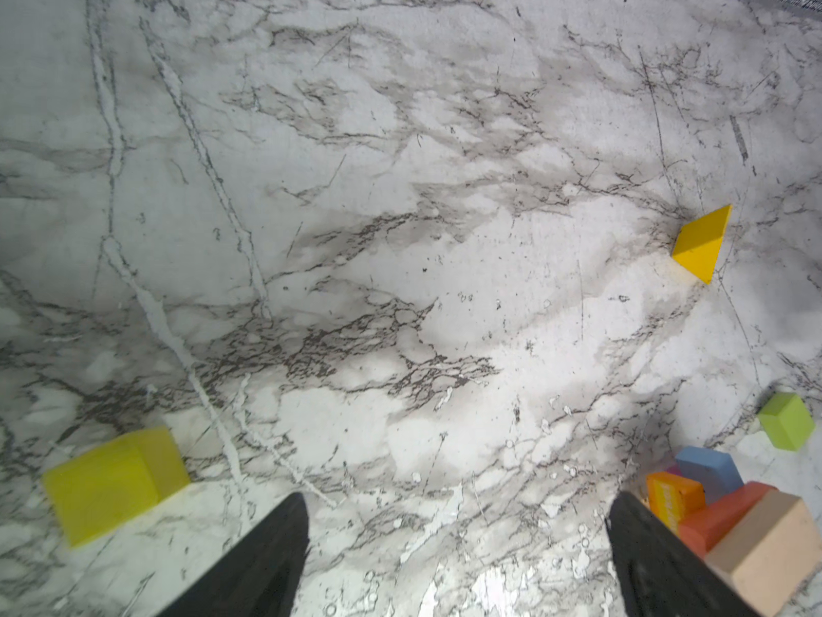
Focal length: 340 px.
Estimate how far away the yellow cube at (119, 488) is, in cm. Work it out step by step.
Physical size ≈ 2.9 cm
Edges: (100, 446), (133, 516)
Size in the image = √((133 − 100)² + (516 − 446)²) = 77 px
Depth = focal length × physical size ÷ size in the image = 340 × 2.9 ÷ 77 = 12.8 cm
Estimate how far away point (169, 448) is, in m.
0.159
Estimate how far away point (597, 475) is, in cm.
22.7
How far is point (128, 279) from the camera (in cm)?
17.1
